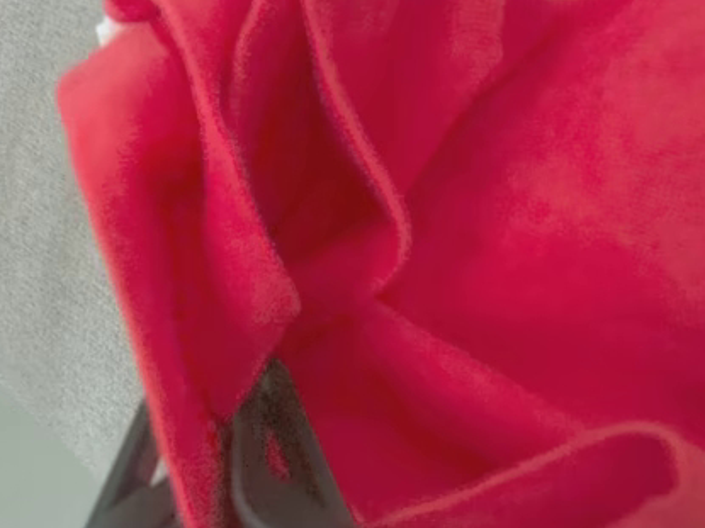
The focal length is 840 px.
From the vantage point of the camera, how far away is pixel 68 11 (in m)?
0.312

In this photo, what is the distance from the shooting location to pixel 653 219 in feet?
0.554

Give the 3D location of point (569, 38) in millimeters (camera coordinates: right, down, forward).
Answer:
(45, -48, 184)

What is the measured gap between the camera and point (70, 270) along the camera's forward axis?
30.3 cm

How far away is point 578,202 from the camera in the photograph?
173 mm

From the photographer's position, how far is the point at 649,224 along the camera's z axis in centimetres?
16.9

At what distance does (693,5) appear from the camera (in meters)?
0.176

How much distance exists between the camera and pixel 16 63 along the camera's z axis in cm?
33.7

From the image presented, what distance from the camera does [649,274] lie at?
165mm

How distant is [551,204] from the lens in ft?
0.571

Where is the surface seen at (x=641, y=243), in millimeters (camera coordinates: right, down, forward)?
(55, -4, 168)
